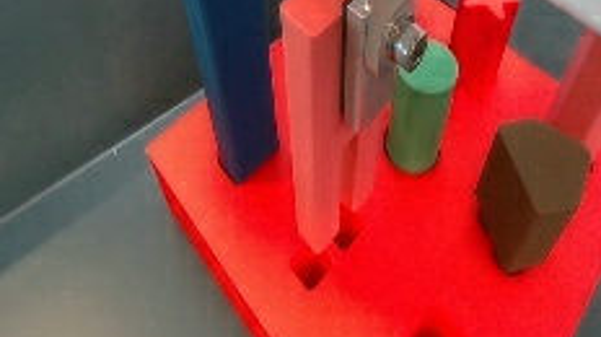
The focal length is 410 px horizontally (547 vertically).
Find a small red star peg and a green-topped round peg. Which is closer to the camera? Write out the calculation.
Small red star peg: at (488, 11), depth ≈ 23.8 cm
Green-topped round peg: at (423, 97), depth ≈ 20.7 cm
Comparison: 20.7 < 23.8
Answer: green-topped round peg
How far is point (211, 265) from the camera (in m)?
0.25
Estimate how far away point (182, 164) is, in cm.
24.8
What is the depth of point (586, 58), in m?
0.21
